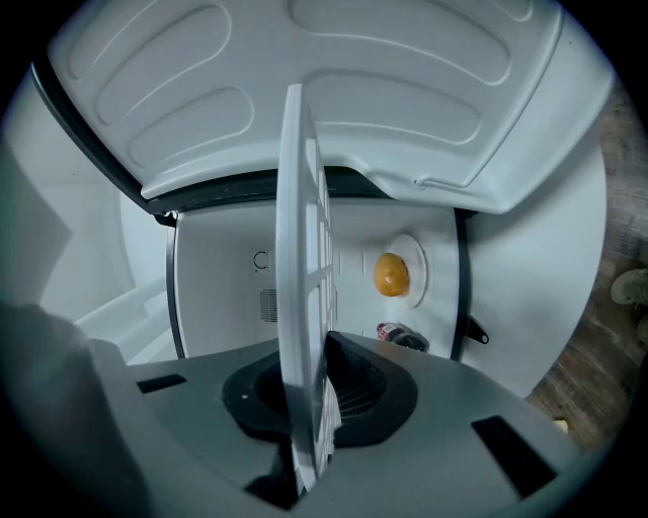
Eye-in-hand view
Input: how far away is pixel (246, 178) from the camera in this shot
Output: Around 4.7 in.
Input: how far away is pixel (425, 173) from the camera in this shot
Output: Around 3.4 in.
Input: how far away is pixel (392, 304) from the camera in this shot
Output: Around 12.9 in.
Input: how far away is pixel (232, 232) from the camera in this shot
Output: Around 10.6 in.
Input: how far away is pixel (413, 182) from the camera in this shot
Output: Around 3.4 in.
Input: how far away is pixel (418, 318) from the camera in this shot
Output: Around 9.4 in.
